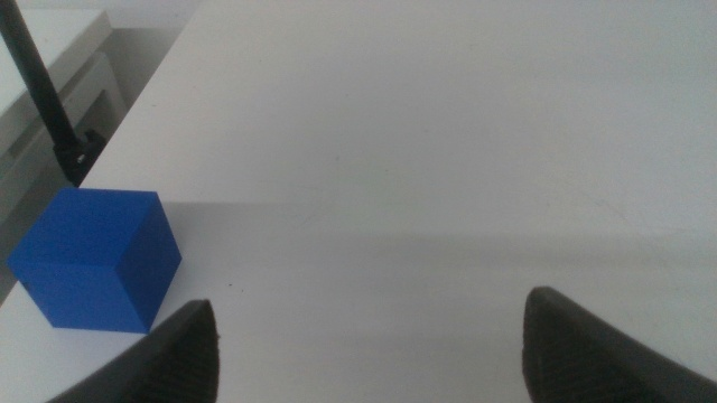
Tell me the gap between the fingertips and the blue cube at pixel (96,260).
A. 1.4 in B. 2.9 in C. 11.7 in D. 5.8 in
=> D. 5.8 in
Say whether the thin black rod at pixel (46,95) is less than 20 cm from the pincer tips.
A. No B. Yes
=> A. No
